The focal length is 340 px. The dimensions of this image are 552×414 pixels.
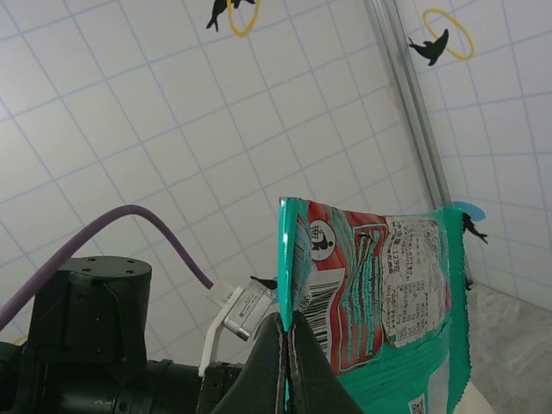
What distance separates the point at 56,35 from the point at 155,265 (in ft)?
1.16

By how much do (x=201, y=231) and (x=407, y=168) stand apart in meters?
0.42

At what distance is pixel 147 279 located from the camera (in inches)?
9.58

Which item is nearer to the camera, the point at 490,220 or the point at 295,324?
the point at 295,324

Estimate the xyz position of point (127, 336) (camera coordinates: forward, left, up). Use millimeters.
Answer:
(225, 102, -87)

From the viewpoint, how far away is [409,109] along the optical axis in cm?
62.6

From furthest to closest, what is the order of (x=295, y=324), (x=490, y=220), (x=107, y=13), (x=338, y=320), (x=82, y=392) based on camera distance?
(x=490, y=220), (x=107, y=13), (x=82, y=392), (x=338, y=320), (x=295, y=324)

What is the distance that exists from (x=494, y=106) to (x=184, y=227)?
0.52 m

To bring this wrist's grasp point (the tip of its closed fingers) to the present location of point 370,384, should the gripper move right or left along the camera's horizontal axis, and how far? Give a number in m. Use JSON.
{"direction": "right", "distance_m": 0.031}

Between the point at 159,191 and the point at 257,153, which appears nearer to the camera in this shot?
the point at 159,191

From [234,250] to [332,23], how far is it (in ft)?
1.40

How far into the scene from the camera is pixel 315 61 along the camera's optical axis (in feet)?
1.90

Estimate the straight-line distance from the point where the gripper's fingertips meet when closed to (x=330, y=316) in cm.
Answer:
2.3

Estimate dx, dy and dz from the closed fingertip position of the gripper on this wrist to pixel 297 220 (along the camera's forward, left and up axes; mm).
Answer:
(7, -3, 31)

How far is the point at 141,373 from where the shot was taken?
0.24 metres

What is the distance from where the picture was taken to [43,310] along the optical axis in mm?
213

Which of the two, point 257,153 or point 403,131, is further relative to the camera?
point 403,131

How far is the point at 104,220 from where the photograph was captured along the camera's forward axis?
20.5 cm

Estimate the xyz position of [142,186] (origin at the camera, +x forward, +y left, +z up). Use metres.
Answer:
(0.518, 0.210, 0.032)

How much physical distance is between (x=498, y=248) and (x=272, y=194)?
0.44 m

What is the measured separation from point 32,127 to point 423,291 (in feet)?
1.74

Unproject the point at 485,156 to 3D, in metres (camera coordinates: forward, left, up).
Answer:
(0.565, -0.348, 0.086)

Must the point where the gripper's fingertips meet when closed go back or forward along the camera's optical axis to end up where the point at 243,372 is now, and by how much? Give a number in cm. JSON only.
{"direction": "back", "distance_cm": 3.2}

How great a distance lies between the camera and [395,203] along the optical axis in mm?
680

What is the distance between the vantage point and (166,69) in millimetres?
503

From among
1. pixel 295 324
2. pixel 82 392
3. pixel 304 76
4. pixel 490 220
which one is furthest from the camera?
pixel 490 220

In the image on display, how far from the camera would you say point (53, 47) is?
1.486ft
